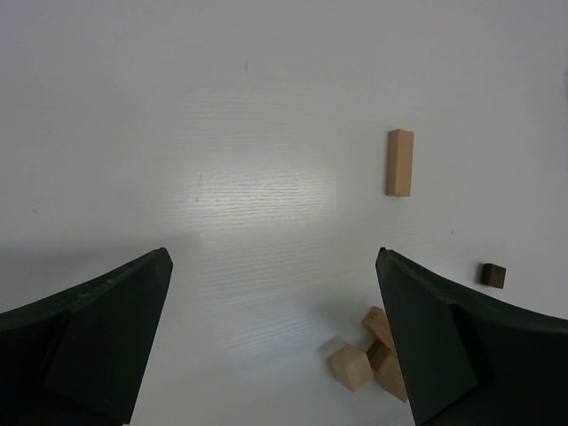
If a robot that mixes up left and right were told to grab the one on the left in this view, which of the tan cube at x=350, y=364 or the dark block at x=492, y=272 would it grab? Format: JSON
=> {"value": "the dark block"}
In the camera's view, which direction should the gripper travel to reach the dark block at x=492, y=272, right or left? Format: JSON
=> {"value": "right"}
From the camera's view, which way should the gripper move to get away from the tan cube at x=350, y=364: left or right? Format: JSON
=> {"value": "left"}
